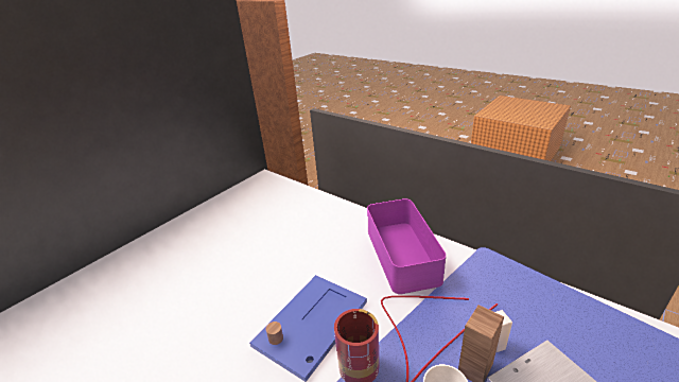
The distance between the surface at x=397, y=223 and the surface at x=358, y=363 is 41.2 centimetres.
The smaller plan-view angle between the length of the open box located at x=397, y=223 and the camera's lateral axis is 79°.
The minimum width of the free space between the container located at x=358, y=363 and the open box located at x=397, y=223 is 13.5 centimetres.
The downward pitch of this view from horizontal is 32°.
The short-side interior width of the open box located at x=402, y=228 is 10.1 centimetres.
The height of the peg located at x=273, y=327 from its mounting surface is 2.7 centimetres.
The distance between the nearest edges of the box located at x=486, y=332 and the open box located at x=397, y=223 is 14.2 centimetres.
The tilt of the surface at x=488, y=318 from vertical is 90°.
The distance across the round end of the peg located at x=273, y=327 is 2.5 centimetres.
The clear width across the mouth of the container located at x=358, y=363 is 5.5 centimetres.
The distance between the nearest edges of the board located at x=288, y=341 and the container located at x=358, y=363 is 2.5 centimetres.
